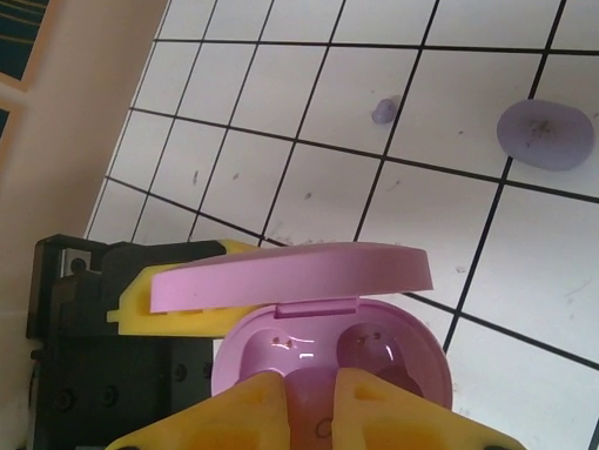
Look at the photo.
Prompt: If a depth image from this camera shows near things brighter, would the tiny lavender earbud at <385, 111> appear brighter than the lid?
Response: no

Prompt: If this picture were projected onto a translucent screen, which side would the lavender oval case at <547, 134> be on for someone watching from behind it: right or left?
Response: left

